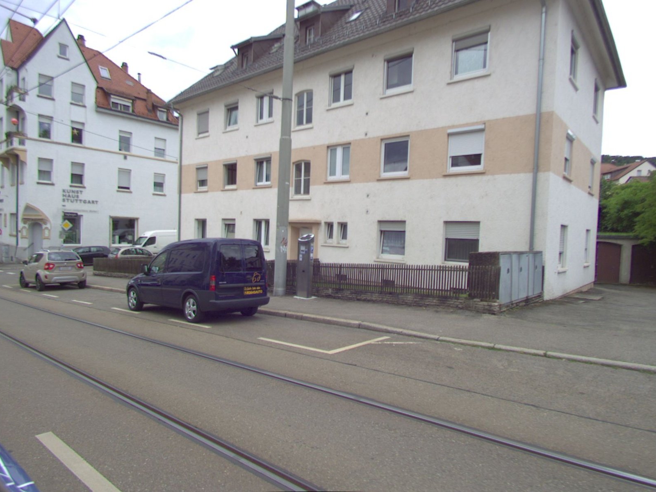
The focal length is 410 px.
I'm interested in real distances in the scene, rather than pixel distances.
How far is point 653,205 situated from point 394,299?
63.0ft

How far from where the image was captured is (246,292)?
28.3 feet

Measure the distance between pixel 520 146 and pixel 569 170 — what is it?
300 cm

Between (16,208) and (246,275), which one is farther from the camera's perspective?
(16,208)

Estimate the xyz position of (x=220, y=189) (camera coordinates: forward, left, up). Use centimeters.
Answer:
(2113, 561, 287)

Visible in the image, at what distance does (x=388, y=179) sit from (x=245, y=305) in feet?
26.5

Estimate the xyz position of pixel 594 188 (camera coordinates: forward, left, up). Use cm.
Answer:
(1748, -1117, 234)

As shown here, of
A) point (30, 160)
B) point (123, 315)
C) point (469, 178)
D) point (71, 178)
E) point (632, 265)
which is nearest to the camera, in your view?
point (123, 315)

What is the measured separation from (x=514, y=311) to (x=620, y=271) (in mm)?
17171

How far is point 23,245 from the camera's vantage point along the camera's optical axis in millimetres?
31031

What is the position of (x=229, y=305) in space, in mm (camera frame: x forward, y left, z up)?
(8173, 1986, -1154)

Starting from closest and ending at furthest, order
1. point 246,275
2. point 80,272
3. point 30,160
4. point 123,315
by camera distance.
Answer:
point 246,275 → point 123,315 → point 80,272 → point 30,160

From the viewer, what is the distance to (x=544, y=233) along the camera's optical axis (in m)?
11.5

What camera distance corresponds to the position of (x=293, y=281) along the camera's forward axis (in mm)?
12271

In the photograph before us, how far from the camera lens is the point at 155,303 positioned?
9300mm

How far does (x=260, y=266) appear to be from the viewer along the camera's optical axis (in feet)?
29.7

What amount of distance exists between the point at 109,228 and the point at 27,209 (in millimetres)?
5691

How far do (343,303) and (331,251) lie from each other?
6022 millimetres

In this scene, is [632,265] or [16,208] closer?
[632,265]

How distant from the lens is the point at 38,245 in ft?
104

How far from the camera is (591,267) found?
57.8 feet

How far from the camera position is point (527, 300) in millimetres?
10085
